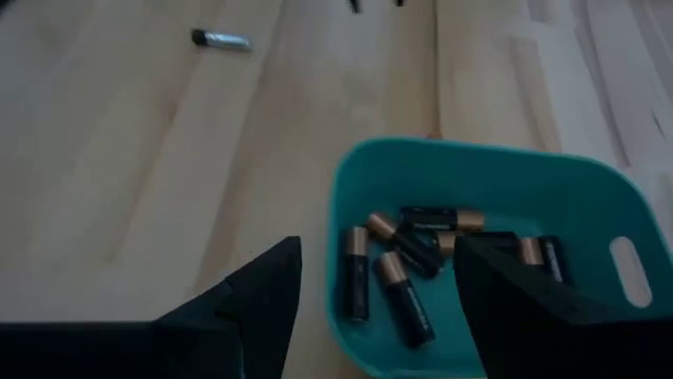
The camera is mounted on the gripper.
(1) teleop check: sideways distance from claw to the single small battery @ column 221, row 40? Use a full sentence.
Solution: The horizontal offset in the image from the tool tip to the single small battery @ column 221, row 40 is 10.1 cm to the left.
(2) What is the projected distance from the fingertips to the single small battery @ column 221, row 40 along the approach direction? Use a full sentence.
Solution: The approach-axis offset between the TCP and the single small battery @ column 221, row 40 is 18.7 cm.
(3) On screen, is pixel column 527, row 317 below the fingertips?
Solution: Yes.
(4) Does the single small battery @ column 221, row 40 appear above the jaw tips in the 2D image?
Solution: Yes.
